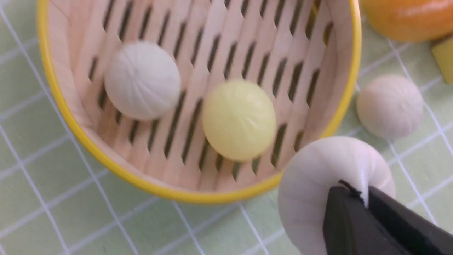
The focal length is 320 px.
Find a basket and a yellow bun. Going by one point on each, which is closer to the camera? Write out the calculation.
Basket: at (276, 43), depth ≈ 25.9 cm
Yellow bun: at (239, 119), depth ≈ 22.3 cm
Depths: 22.3 < 25.9
Answer: yellow bun
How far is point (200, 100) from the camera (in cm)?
25.7
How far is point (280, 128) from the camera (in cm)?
25.7
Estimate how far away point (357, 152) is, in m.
0.11
